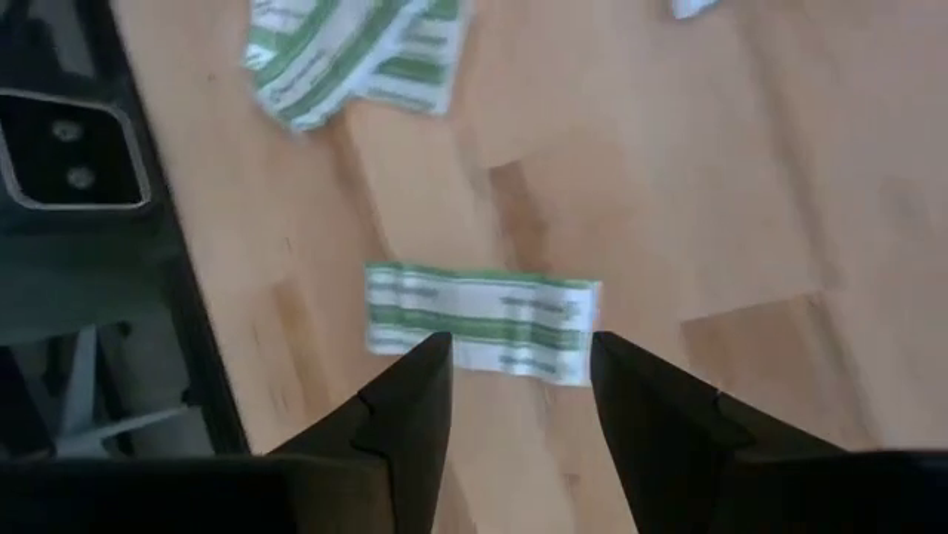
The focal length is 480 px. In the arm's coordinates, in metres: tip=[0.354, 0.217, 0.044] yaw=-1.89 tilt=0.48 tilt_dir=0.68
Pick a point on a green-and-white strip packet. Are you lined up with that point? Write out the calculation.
Green-and-white strip packet: pixel (519, 318)
Going straight down, the gripper lands at: (574, 314)
Offset right in the image ~ -0.018 m
Offset up in the image ~ -0.003 m
Image right, in the arm's axes = (cos(yaw), sin(yaw)) = (cos(-1.89), sin(-1.89)) = (-0.314, -0.949)
Image up, in the arm's axes = (-sin(yaw), cos(yaw)) = (0.949, -0.314)
Move = offset right * image right + offset up * image up = -0.018 * (-0.314, -0.949) + (-0.003) * (0.949, -0.314) = (0.003, 0.018) m
Target = tip + move = (0.354, 0.217) + (0.003, 0.018) = (0.357, 0.235) m
Length of the move = sqrt(0.003**2 + 0.018**2) = 0.018 m
Lined up (within 0.02 m)? 0.018 < 0.02, so yes
